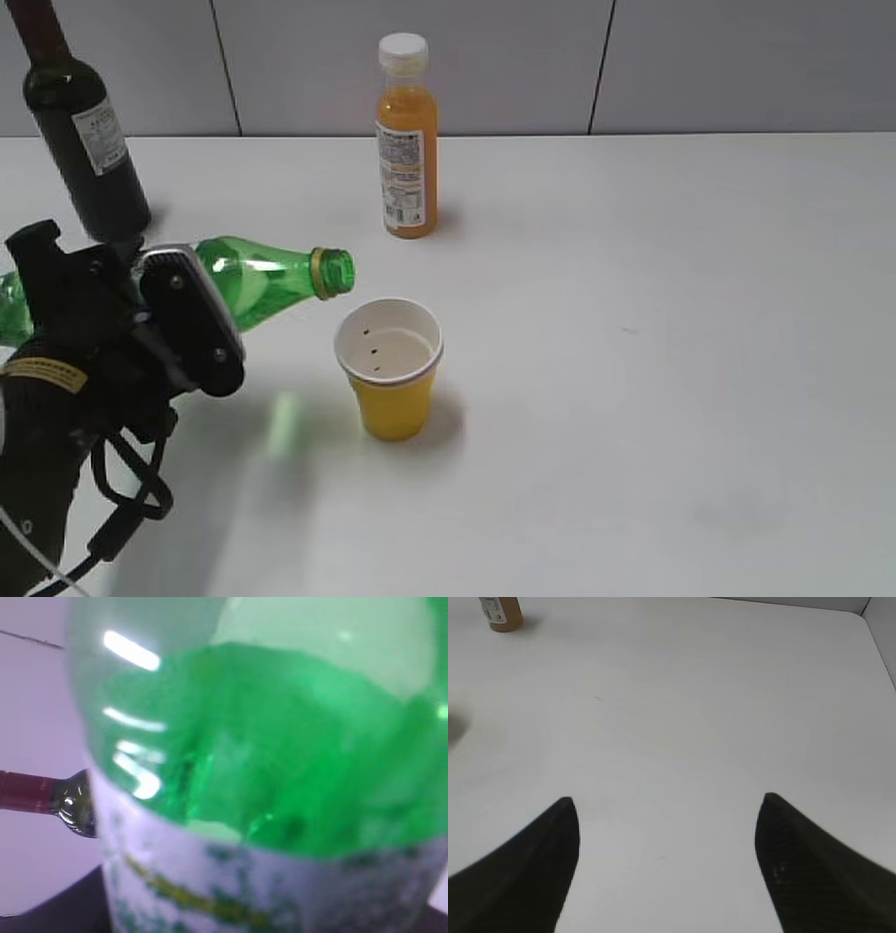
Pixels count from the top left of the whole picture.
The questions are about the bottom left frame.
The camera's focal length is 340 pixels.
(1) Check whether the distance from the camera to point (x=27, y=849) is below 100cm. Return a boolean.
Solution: true
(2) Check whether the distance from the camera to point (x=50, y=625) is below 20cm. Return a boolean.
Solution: false
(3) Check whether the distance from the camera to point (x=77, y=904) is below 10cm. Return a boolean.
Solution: true
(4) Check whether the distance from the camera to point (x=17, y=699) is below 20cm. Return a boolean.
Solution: false
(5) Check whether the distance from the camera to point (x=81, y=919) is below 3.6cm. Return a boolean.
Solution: false
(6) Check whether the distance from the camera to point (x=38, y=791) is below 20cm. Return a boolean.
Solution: false
